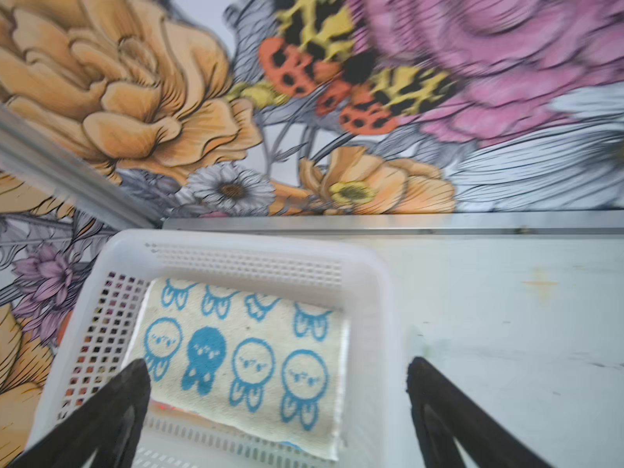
Q: Is the gripper going to be short of the towel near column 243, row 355 even after moving 11 inches in the direction it points?
a: Yes
b: No
A: b
Q: How far to the side of the end effector does the towel lie?
a: 1.5 inches to the right
b: 1.5 inches to the left
A: b
